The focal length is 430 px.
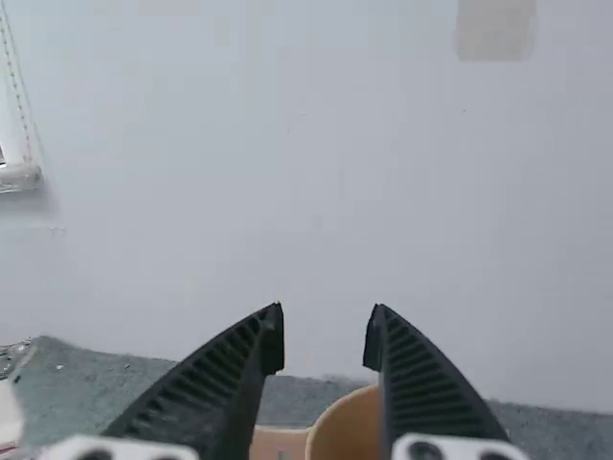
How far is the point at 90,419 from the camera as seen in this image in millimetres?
471

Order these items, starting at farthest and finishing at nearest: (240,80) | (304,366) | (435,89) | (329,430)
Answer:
(304,366) → (240,80) → (435,89) → (329,430)

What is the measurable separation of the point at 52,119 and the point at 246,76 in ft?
0.930

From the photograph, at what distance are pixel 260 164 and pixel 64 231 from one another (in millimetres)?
327

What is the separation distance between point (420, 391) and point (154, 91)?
0.479 m

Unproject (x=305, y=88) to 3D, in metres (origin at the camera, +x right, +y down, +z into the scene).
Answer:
(-0.010, -0.139, 0.423)

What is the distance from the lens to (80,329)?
2.146 ft

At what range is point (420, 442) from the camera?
74 mm

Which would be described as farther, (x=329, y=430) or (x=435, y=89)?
(x=435, y=89)

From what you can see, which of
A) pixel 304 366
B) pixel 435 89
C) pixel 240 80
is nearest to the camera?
pixel 435 89

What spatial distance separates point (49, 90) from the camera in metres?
0.534

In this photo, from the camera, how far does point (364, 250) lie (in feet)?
1.484

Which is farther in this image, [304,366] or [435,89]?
[304,366]

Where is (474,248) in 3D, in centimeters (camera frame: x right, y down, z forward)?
(15.1, 1.7, 41.2)

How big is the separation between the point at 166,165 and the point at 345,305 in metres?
0.264

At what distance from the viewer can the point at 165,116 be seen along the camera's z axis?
48.8cm

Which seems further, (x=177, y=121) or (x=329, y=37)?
(x=177, y=121)

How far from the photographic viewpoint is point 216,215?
50.5 centimetres

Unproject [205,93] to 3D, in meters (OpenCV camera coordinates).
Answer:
(-0.118, -0.146, 0.462)

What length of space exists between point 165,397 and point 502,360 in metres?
0.423

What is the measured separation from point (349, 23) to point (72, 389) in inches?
20.24

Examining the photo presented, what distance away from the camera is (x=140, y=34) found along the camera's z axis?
0.466 meters

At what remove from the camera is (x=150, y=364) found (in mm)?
558
